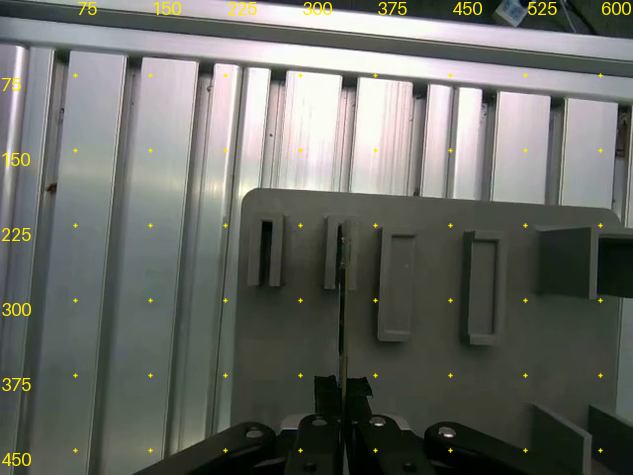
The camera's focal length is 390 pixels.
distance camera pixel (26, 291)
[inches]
8.2 in.
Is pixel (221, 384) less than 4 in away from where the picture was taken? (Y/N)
N.
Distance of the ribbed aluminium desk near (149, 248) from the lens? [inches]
8.3 in.
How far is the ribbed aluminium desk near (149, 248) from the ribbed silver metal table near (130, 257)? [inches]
0.5 in.
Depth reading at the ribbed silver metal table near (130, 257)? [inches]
8.3 in.
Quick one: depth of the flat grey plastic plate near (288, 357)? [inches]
8.0 in.
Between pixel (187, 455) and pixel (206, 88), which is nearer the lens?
Pixel (187, 455).
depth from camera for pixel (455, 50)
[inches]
8.6 in.
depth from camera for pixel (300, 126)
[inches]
8.5 in.
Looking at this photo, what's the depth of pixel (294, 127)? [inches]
8.5 in.
